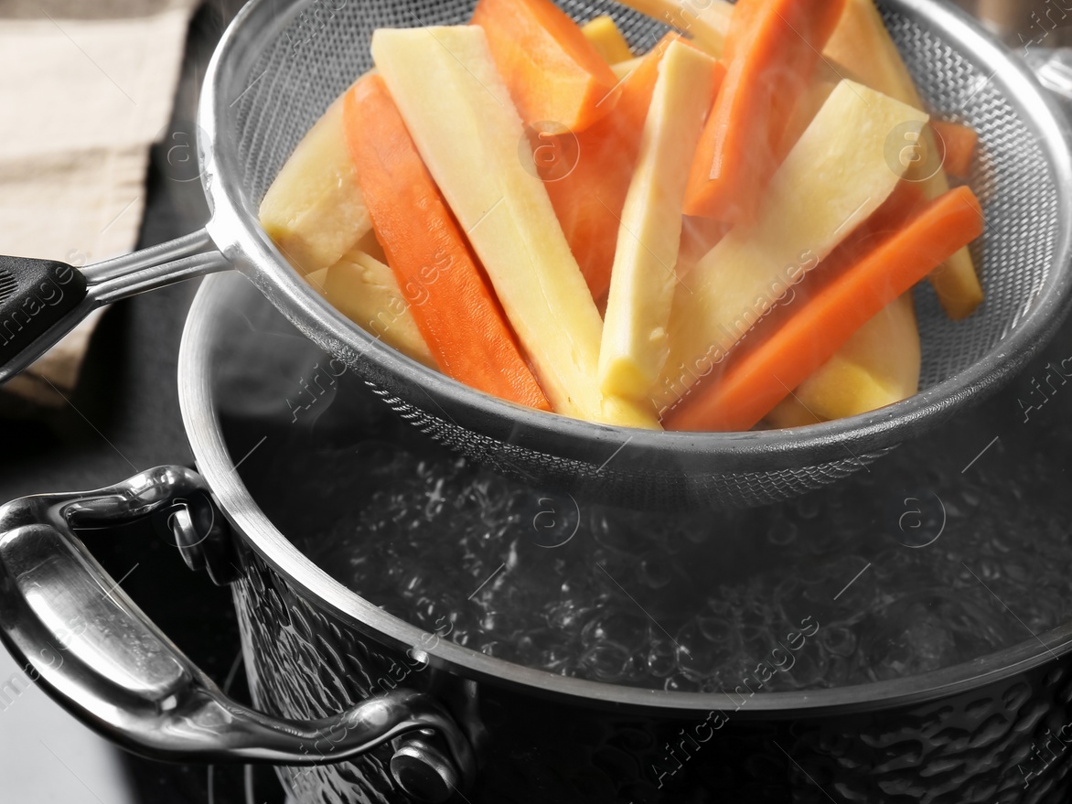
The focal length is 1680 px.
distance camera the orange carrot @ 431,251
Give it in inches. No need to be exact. 15 in
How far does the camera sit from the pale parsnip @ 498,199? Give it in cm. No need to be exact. 37 cm
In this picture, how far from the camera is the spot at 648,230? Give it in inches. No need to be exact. 14 in
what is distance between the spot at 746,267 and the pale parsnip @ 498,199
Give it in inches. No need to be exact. 2 in
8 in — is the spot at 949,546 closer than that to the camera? no
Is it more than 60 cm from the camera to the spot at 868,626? no
